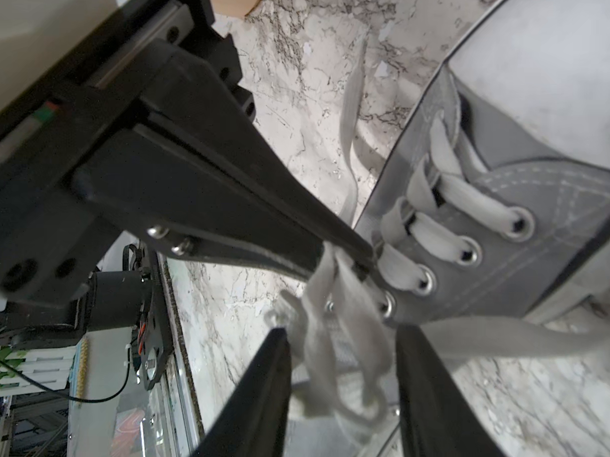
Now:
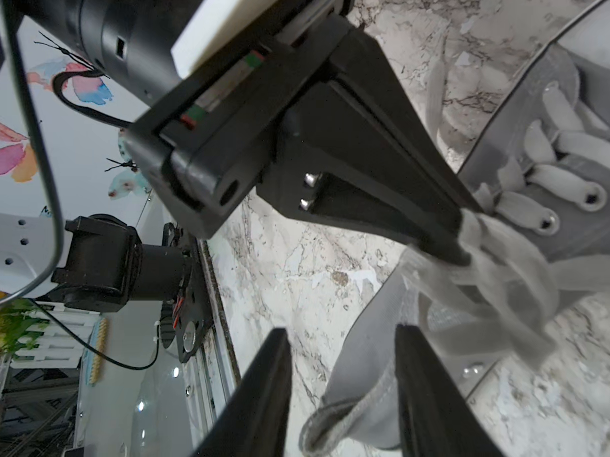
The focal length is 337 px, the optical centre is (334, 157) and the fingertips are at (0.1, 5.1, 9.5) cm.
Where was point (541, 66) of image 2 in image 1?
[434, 90]
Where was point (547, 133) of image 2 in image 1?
[428, 173]
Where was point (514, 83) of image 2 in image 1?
[416, 104]
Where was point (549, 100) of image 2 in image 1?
[433, 134]
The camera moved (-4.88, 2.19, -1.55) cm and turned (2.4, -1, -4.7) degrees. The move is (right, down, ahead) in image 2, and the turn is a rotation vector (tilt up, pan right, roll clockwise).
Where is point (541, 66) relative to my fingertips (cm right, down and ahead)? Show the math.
Match in image 1: (434, 90)
Lens distortion: small
Without the rotation = (434, 90) rotated by (-2.4, 1, 4.7) degrees = (444, 113)
Shift in x = 444 - 541 = -97 px
Pixels from centre = 444 - 334 = 110 px
Depth = (focal length × move right - pixels from centre × move ahead) / shift = (337 × (-4.88) - 110 × (-1.55)) / (-97) = (-1644.56 - (-170.5)) / (-97) = -1474.06 / (-97) = 15.2 cm
Right of the camera ≈ 9.3 cm
Down from the camera ≈ -3.8 cm
Offset = (right, down, depth) - fingertips = (9.3, -3.8, 15.2) - (0.1, 5.1, 9.5) = (9.2, -8.9, 5.7) cm
Between the fingers? no
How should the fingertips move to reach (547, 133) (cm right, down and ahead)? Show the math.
Match in image 1: (428, 173)
Lens distortion: small
Without the rotation = (428, 173) rotated by (-2.4, 1, 4.7) degrees = (432, 195)
Shift in x = 432 - 547 = -115 px
Pixels from centre = 432 - 334 = 98 px
Depth = (focal length × move right - pixels from centre × move ahead) / shift = (337 × (-4.88) - 98 × (-1.55)) / (-115) = (-1644.56 - (-151.9)) / (-115) = -1492.66 / (-115) = 13.0 cm
Right of the camera = (x - centre x) × depth / focal length = (547 - 334) × 13.0 / 337 = 8.2 cm
Down from the camera = (y - centre y) × depth / focal length = (133 - 157) × 13.0 / 337 = -0.9 cm
Offset = (right, down, depth) - fingertips = (8.2, -0.9, 13.0) - (0.1, 5.1, 9.5) = (8.1, -6.0, 3.5) cm
Between the fingers? no
